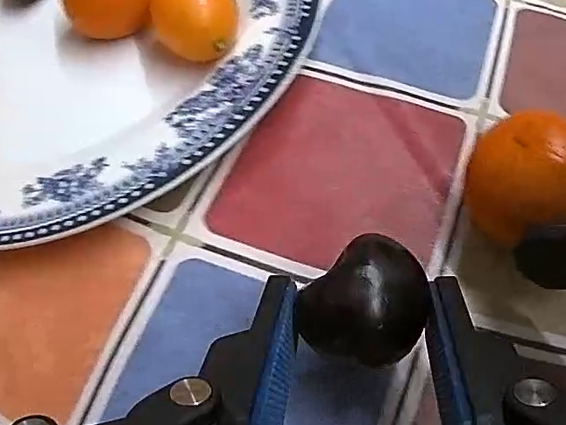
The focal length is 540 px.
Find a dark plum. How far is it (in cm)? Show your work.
Location: (364, 306)
Endpoints: (322, 353), (417, 261)
Size in pixels = sqrt((417 - 322)**2 + (353 - 261)**2) = 132 px
Actual size ~ 2.9 cm
Depth = focal length * actual size / size in pixels = 540 * 2.9 / 132 = 11.9 cm
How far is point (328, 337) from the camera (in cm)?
11.2
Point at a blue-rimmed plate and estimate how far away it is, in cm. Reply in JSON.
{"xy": [84, 217], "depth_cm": 13.8}
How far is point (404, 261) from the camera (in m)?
0.117
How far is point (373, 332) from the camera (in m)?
0.109
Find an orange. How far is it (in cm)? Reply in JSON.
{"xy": [533, 173], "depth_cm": 13.8}
